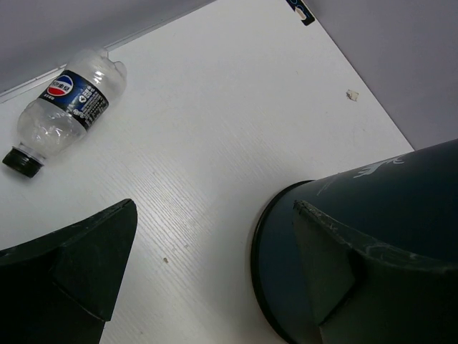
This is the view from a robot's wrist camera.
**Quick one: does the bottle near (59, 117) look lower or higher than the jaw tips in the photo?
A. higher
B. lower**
A

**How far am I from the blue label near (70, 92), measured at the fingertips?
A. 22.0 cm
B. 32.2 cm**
A

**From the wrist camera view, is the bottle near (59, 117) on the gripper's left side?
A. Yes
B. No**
A

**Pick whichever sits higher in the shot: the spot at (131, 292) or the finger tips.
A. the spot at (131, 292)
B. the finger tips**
B

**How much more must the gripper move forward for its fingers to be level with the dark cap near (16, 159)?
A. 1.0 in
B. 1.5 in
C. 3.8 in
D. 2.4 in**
C

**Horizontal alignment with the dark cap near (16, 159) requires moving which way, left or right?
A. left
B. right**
A

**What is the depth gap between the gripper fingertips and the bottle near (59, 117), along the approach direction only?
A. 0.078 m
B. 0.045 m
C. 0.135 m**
C

